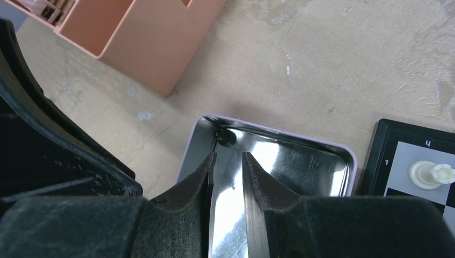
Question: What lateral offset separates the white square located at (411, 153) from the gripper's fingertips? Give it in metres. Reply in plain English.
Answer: Compared with the fingertips, the white square located at (411, 153) sits off to the side by 0.123 m to the right.

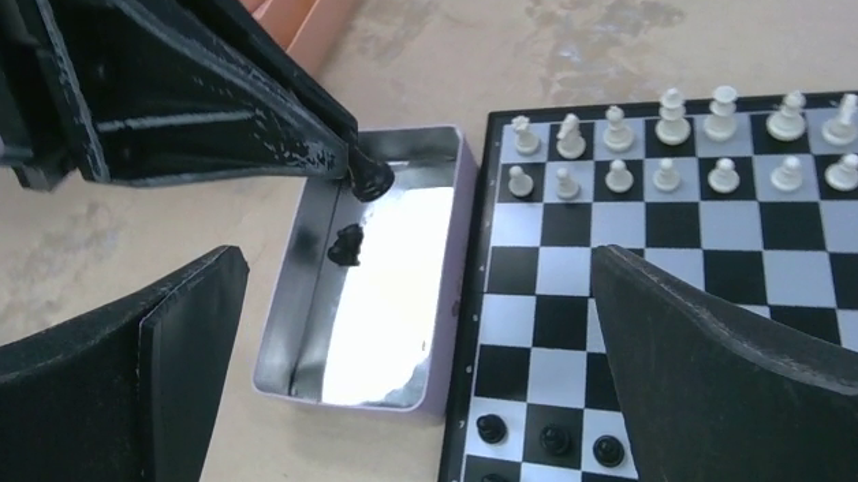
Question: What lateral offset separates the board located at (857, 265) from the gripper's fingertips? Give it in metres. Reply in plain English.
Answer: Compared with the fingertips, the board sits off to the side by 0.233 m to the right.

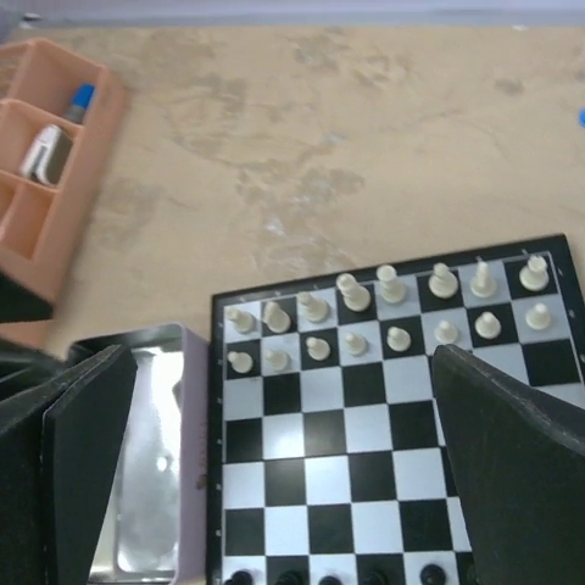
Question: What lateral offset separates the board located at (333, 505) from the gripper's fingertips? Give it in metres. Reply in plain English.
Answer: Compared with the fingertips, the board sits off to the side by 0.033 m to the right.

